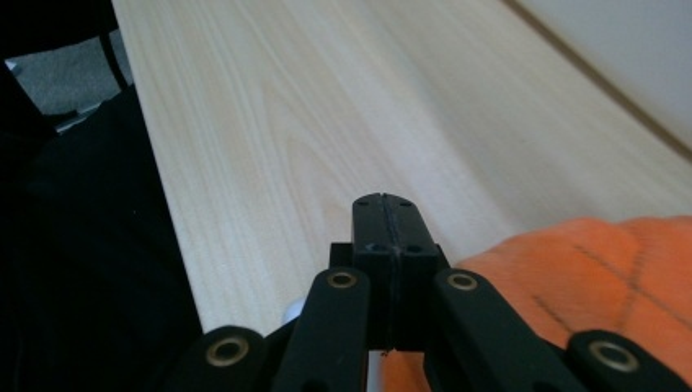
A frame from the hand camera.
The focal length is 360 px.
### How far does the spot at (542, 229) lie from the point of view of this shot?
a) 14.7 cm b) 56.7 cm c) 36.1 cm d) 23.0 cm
a) 14.7 cm

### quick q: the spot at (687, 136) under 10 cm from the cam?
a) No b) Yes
a) No

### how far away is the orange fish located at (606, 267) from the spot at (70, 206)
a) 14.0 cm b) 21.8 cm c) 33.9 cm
c) 33.9 cm

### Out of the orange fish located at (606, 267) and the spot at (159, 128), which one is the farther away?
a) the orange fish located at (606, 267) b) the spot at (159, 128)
b) the spot at (159, 128)

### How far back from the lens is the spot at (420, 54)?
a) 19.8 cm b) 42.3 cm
a) 19.8 cm

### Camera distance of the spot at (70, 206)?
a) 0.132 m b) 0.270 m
b) 0.270 m

